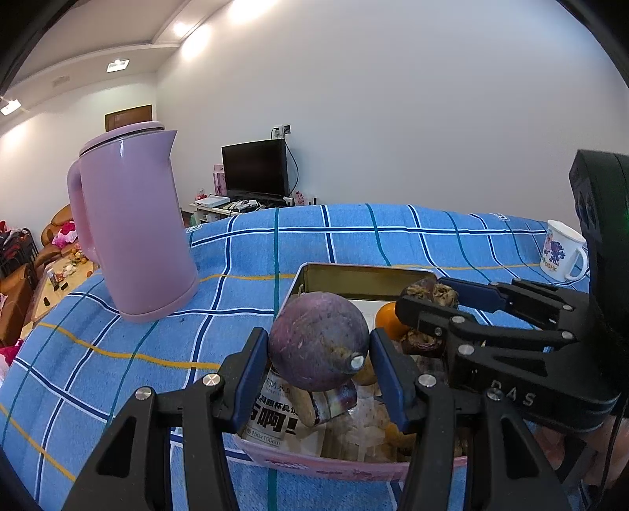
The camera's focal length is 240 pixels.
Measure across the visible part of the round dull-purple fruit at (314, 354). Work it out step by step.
Real size ≈ 4.8 cm
Edge pixels: (305, 390), (332, 293)
Apparent size = sqrt((332 - 305)^2 + (390 - 293)^2) = 101 px
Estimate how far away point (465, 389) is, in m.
0.08
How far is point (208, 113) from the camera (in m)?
2.03
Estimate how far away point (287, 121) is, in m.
1.58
